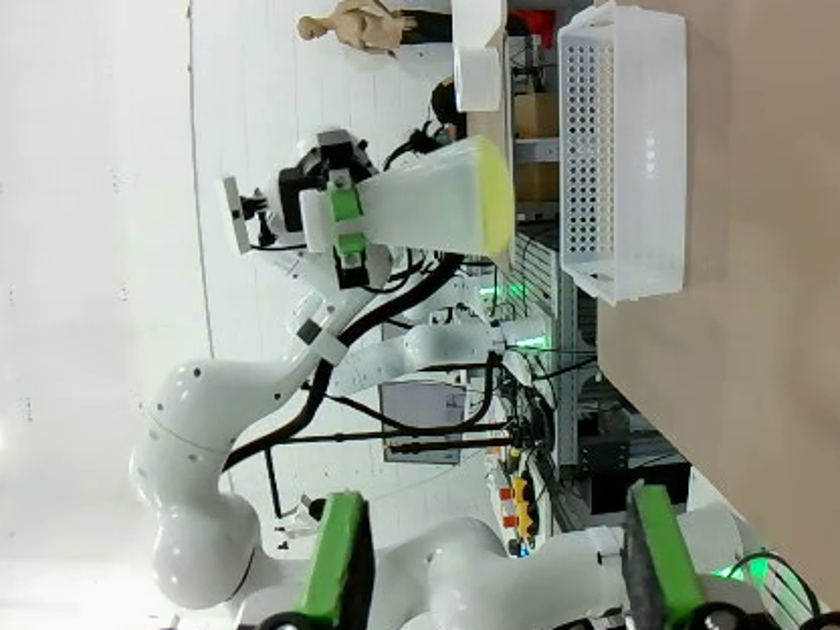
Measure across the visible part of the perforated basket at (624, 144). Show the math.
True size ≈ 27.2 cm
Edge pixels: (622, 6), (624, 299)
Size in pixels = √((624 − 622)² + (299 − 6)²) = 293 px
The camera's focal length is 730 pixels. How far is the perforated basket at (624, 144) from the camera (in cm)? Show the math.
Distance = focal length × true size ÷ size in pixels = 730 × 27.2 ÷ 293 = 67.8 cm
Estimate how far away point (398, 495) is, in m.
4.14
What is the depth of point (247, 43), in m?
3.90
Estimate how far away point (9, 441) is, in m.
4.10
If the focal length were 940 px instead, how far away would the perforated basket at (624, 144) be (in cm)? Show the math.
Distance = focal length × true size ÷ size in pixels = 940 × 27.2 ÷ 293 = 87.3 cm
